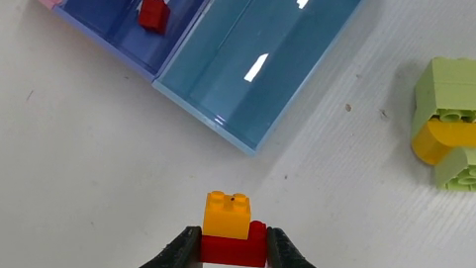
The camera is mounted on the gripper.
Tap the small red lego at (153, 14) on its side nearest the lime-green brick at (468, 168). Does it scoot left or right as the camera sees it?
left

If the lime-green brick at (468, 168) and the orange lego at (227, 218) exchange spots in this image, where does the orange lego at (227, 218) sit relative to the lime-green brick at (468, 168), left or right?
right

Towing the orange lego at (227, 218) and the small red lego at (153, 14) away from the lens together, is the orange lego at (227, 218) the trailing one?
yes

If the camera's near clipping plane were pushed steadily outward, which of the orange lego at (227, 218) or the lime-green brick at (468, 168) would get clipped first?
the orange lego

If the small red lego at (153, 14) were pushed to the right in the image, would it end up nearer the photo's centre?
yes

